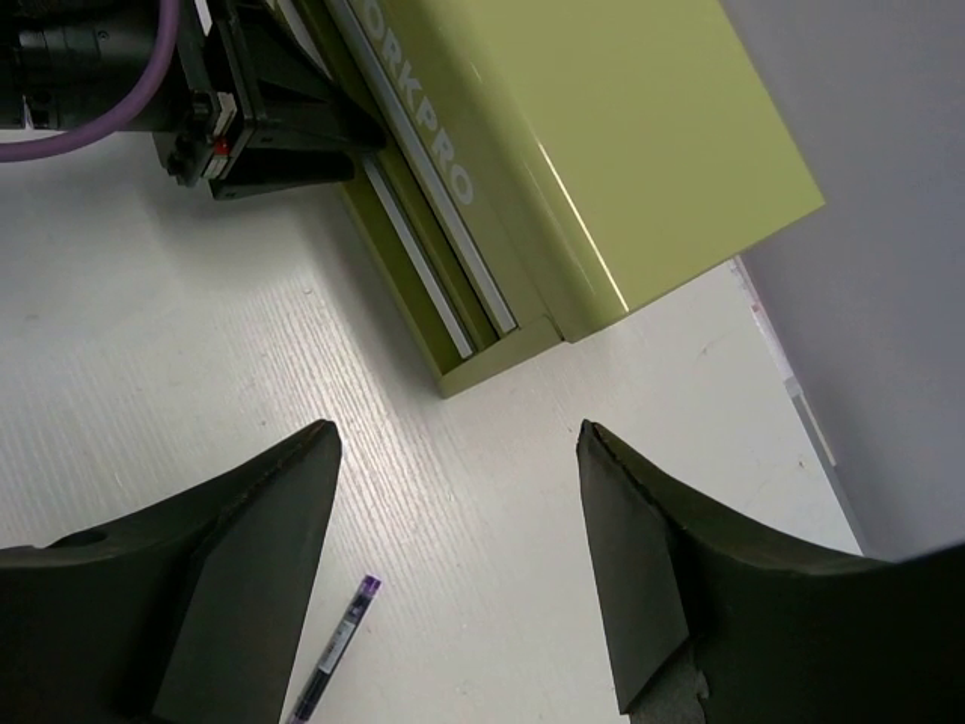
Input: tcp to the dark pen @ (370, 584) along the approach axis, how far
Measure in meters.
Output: 0.046 meters
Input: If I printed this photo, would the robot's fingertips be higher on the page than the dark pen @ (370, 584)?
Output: Yes
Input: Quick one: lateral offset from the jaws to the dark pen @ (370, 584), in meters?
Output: Left 0.064 meters
